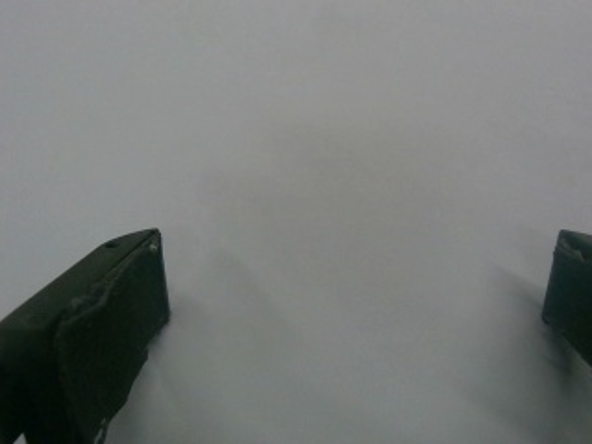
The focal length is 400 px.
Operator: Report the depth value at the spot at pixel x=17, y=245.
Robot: 0.12 m
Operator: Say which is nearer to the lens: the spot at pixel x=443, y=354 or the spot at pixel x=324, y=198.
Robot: the spot at pixel x=443, y=354
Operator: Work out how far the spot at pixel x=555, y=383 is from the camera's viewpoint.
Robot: 0.09 m
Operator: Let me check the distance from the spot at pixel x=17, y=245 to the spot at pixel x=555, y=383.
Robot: 0.14 m
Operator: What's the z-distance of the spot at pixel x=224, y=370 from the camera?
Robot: 0.09 m
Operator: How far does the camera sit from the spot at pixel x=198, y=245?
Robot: 0.11 m
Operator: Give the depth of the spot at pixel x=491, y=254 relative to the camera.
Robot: 0.10 m
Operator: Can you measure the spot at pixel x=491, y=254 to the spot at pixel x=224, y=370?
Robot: 0.07 m
